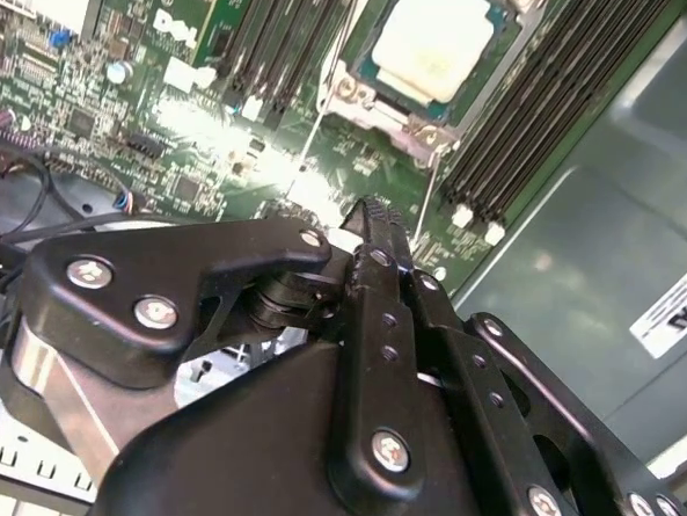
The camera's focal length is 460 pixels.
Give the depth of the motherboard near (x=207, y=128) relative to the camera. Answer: 227 mm
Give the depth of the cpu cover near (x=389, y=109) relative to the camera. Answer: 216 mm
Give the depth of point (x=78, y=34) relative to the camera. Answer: 204 mm
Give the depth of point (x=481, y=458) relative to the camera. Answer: 73 mm
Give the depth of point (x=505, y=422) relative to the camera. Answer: 80 mm
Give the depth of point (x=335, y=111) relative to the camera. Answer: 221 mm
